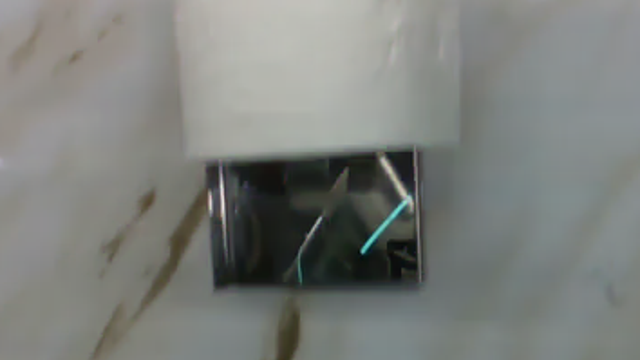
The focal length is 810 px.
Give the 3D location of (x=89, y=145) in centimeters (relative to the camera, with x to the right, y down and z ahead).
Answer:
(-11.1, -1.6, 41.5)

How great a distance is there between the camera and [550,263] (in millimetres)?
388

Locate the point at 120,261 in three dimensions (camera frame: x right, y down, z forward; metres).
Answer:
(-0.097, 0.040, 0.414)

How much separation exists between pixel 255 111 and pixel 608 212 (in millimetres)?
190

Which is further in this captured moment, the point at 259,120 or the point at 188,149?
the point at 188,149

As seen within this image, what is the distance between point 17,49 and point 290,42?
0.187 metres

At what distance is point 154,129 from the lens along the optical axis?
41.1 centimetres

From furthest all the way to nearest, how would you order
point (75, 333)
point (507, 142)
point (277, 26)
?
point (75, 333)
point (507, 142)
point (277, 26)

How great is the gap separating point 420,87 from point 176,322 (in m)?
0.184

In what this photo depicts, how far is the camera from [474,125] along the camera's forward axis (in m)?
0.392

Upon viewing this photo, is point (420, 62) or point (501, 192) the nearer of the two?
point (420, 62)

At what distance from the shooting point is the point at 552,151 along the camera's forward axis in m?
0.387

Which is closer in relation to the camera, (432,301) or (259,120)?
(259,120)

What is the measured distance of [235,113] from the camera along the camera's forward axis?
297 mm

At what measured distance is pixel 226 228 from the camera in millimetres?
404

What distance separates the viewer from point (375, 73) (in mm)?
293

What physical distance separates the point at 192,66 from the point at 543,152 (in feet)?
0.577

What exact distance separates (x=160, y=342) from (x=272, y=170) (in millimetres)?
102

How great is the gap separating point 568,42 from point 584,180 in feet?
0.219

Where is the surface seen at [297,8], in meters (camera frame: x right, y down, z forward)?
(-0.008, -0.060, 0.289)

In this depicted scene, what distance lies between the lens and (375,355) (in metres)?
0.400

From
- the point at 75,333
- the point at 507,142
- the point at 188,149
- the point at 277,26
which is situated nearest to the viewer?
the point at 277,26

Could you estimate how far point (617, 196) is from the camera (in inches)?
15.11
